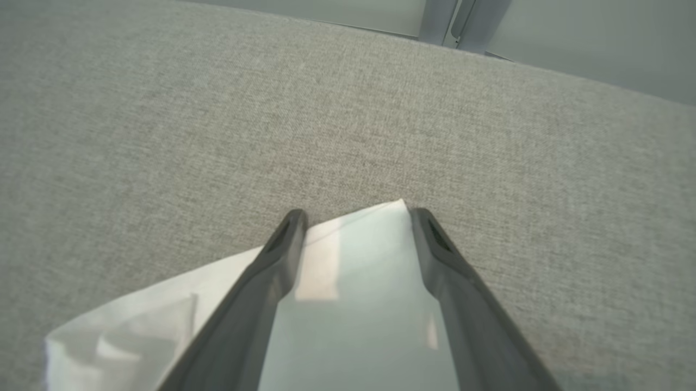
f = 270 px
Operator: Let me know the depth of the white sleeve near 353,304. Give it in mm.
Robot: About 90 mm
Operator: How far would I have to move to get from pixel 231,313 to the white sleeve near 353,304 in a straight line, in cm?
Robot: About 4.0 cm
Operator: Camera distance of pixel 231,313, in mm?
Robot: About 64 mm
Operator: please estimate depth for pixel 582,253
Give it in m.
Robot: About 0.094 m
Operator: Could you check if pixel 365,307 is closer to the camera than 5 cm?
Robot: No
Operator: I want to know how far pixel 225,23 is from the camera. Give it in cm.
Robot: About 14.2 cm
